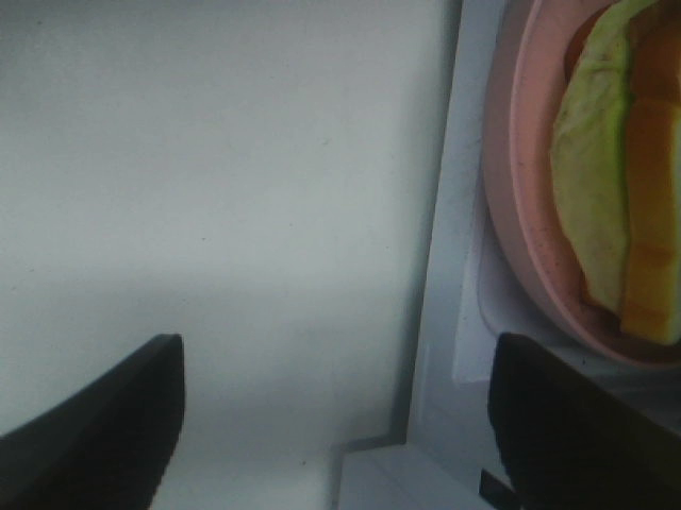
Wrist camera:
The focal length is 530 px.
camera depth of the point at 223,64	23.0 centimeters
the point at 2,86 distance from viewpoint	19.9 centimeters
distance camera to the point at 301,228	25.3 centimeters
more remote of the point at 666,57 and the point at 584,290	the point at 584,290
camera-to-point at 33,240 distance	20.7 centimeters
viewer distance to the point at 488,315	24.8 centimeters
